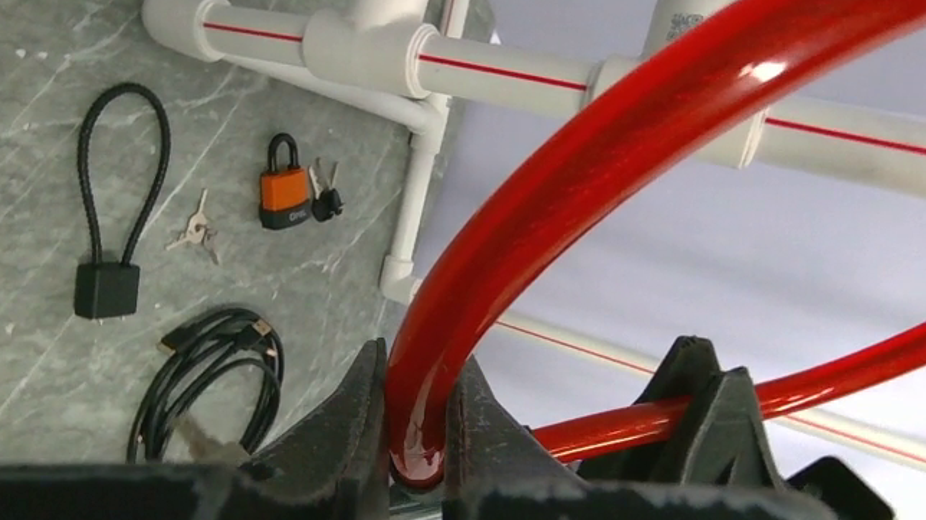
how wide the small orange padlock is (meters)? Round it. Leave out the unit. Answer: 0.04
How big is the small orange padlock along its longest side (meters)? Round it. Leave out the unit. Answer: 0.08
